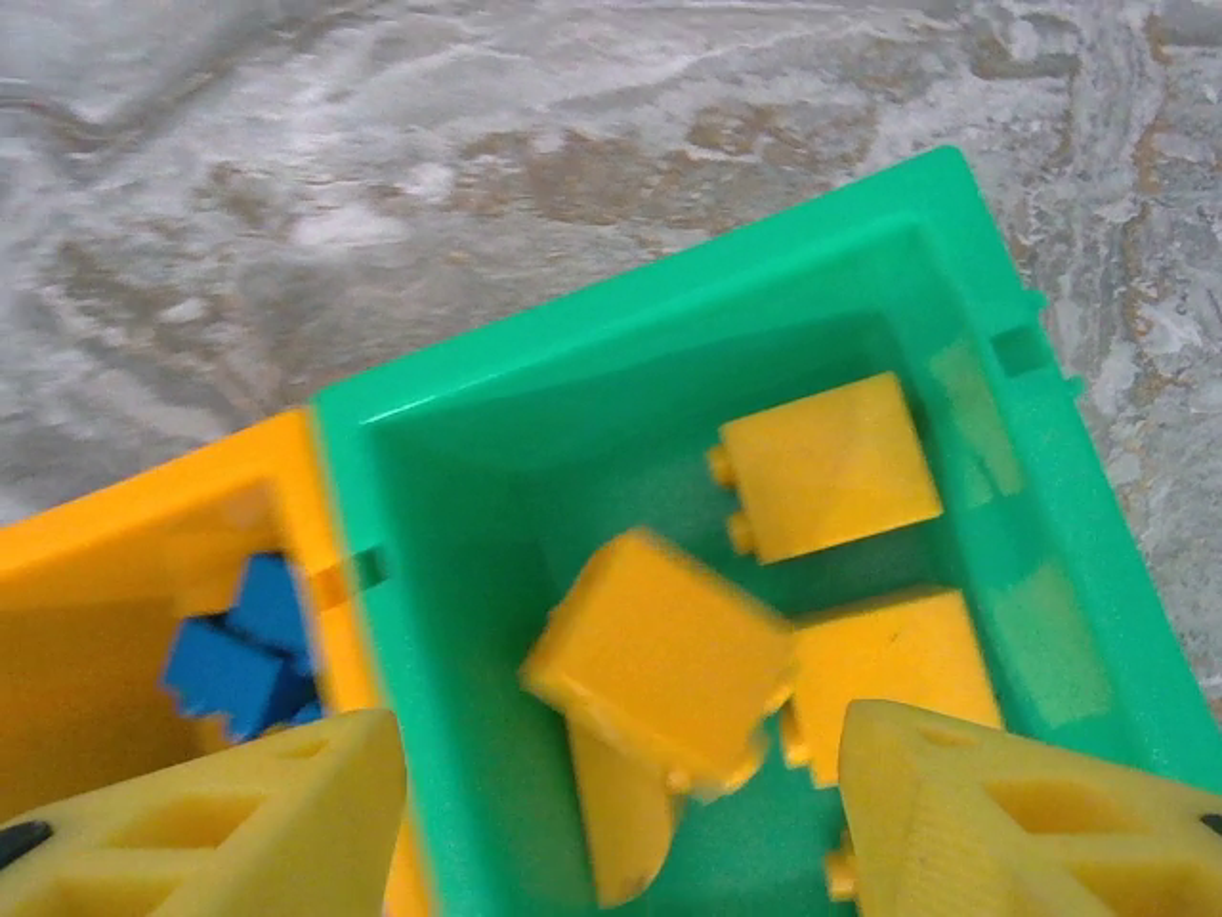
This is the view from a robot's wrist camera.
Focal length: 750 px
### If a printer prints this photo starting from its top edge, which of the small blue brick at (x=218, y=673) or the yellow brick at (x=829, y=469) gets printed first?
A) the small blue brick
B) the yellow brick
B

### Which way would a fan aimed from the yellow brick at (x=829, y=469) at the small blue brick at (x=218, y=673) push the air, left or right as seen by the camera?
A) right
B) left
B

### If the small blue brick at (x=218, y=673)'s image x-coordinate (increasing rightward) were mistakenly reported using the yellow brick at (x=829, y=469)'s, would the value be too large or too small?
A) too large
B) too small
A

